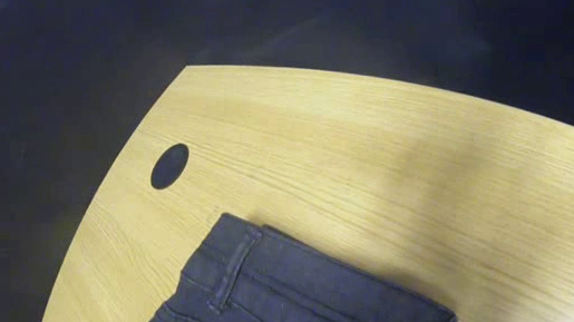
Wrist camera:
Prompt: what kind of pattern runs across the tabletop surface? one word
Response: woodgrain

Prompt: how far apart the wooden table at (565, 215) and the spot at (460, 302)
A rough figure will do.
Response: They're about 9 centimeters apart.

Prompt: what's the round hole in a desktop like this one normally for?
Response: It's for passing cables through the desk.

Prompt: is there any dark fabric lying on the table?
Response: yes, a dark folded piece

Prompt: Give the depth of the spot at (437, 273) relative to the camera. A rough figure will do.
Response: Approximately 18 centimeters.

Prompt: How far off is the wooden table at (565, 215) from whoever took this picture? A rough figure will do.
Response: It's 16 centimeters away.

